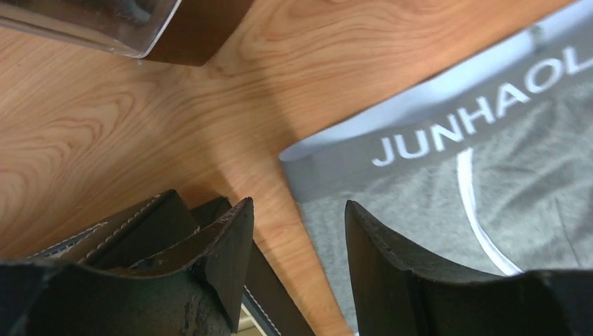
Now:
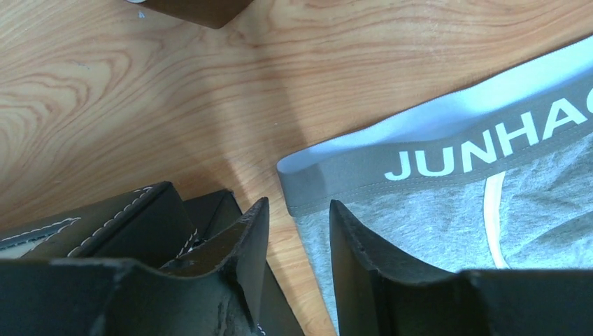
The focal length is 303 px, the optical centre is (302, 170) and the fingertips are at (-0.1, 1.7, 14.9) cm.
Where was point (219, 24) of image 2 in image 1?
[201, 62]
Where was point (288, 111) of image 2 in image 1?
[265, 124]
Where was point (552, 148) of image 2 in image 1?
[506, 124]
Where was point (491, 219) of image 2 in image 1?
[465, 191]
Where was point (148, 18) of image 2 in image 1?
[145, 65]
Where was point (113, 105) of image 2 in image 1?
[122, 136]
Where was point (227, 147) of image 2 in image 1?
[219, 160]
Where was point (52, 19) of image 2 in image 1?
[71, 74]
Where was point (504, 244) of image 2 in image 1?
[480, 213]
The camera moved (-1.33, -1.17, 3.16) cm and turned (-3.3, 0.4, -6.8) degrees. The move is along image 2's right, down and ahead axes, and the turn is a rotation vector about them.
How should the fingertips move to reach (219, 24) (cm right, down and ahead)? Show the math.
Match in image 1: (201, 62)
Lens distortion: small
Corrected for the turn = (201, 62) rotated by (3.3, -0.4, 6.8) degrees = (211, 30)
Shift in x = 211 - 219 = -8 px, too small to triangulate
Depth by eye ≈ 12.9 cm
Right of the camera = (x - centre x) * depth / focal length = (219 - 302) * 12.9 / 303 = -3.5 cm
Down from the camera = (y - centre y) * depth / focal length = (24 - 170) * 12.9 / 303 = -6.2 cm
Offset = (right, down, depth) - fingertips = (-3.5, -6.2, 12.9) - (-0.1, 1.7, 14.9) = (-3.4, -7.9, -2.0) cm
Between the fingers? no
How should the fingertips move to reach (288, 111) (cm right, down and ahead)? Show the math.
Match in image 1: (265, 124)
Lens distortion: small
Corrected for the turn = (265, 124) rotated by (3.3, -0.4, 6.8) degrees = (269, 102)
Shift in x = 269 - 288 = -19 px
Pixels from centre = 269 - 302 = -33 px
Depth = (focal length * move right - pixels from centre * move ahead) / shift = (303 * (-1.33) - (-33) * 3.16) / (-19) = (-402.99 - (-104.28)) / (-19) = -298.71 / (-19) = 15.7 cm
Right of the camera = (x - centre x) * depth / focal length = (288 - 302) * 15.7 / 303 = -0.7 cm
Down from the camera = (y - centre y) * depth / focal length = (111 - 170) * 15.7 / 303 = -3.1 cm
Offset = (right, down, depth) - fingertips = (-0.7, -3.1, 15.7) - (-0.1, 1.7, 14.9) = (-0.6, -4.8, 0.8) cm
Between the fingers? no
